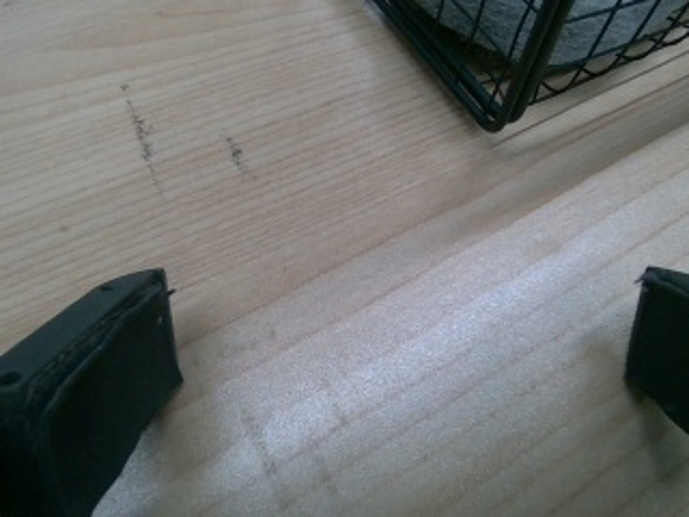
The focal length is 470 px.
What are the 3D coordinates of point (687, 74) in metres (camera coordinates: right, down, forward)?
(0.101, -0.054, 0.135)

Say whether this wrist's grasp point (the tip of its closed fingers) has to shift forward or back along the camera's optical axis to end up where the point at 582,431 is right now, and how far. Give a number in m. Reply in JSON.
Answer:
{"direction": "back", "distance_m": 0.022}

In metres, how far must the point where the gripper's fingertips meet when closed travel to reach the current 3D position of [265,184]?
0.04

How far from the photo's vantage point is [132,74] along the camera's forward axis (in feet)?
0.45

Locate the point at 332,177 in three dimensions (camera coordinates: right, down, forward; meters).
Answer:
(-0.003, -0.021, 0.120)

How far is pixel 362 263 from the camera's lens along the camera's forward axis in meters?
0.11

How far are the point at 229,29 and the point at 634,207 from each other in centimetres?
12.7

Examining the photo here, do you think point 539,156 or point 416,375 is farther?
point 539,156

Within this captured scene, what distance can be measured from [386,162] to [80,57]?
0.10 meters

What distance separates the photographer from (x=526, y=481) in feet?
0.29

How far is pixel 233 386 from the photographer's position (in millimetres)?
97

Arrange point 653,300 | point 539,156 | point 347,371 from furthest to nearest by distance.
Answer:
1. point 539,156
2. point 347,371
3. point 653,300

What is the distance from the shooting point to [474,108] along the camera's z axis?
0.12m

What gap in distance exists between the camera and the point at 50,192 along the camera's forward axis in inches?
4.70

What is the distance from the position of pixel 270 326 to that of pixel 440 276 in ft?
0.13

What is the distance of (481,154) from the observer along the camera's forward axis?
12.3 centimetres

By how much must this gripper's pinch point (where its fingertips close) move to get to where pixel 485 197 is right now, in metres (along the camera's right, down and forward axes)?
(0.024, -0.023, 0.004)

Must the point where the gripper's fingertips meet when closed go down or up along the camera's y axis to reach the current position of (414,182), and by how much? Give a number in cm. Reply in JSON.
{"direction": "up", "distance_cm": 2.7}

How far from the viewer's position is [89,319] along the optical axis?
65 millimetres

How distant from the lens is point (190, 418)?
9.4 cm

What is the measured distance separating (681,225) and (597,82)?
1.93 inches

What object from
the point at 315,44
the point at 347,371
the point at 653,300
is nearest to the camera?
the point at 653,300

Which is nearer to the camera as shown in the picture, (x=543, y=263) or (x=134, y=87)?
(x=543, y=263)

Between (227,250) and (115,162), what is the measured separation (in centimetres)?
4.2

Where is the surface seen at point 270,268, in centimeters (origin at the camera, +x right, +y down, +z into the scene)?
(-1.7, 0.2, 10.9)

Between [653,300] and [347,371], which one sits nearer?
[653,300]

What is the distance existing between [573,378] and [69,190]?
0.418ft
